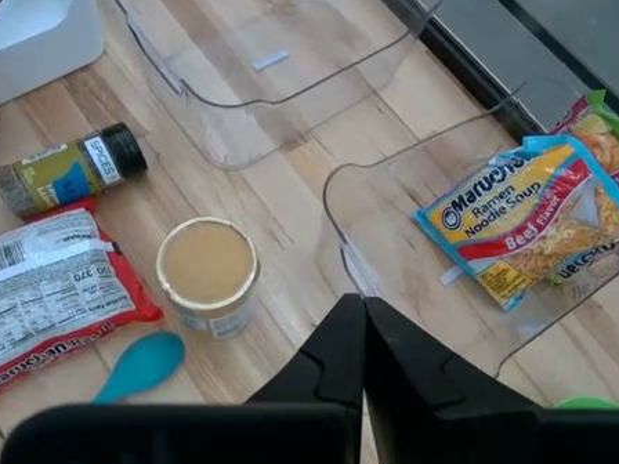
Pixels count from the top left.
Tell me: the cup at (207, 269) or the surface at (50, 253), which is nearer the camera?
the cup at (207, 269)
